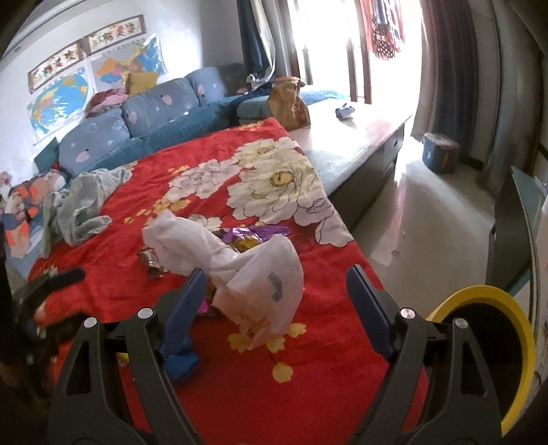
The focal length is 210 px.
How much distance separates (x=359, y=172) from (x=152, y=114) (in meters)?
2.52

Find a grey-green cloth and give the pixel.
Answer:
[82, 205]

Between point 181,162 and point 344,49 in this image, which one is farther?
point 344,49

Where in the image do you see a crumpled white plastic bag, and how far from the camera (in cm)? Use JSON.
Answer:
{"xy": [253, 270], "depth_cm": 11.7}

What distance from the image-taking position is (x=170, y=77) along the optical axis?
227.1 cm

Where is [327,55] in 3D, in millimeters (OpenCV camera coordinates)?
(647, -1970, 1949)

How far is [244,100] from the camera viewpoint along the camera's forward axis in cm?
192.6

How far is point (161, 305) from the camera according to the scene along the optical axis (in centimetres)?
7.9

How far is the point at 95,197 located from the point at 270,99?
0.88 meters

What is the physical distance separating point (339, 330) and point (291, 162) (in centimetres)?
29.5

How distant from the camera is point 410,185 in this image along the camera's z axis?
1.22m

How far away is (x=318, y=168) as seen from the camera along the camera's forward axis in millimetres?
670

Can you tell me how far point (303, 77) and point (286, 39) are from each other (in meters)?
0.60

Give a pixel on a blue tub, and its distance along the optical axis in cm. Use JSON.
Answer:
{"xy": [440, 152], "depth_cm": 115.5}

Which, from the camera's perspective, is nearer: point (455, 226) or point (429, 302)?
point (429, 302)

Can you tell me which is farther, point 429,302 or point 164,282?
point 429,302

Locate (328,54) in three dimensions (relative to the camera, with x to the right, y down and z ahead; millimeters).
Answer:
(653, -1979, 1929)

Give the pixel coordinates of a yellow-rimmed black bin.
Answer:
(514, 308)

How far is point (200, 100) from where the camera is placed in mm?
2432

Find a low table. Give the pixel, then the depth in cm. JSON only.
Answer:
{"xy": [360, 137], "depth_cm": 85.1}

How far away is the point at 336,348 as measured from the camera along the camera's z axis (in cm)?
14.3

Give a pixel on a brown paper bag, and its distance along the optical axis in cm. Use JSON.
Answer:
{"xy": [288, 103], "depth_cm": 91.3}

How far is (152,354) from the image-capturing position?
51 mm
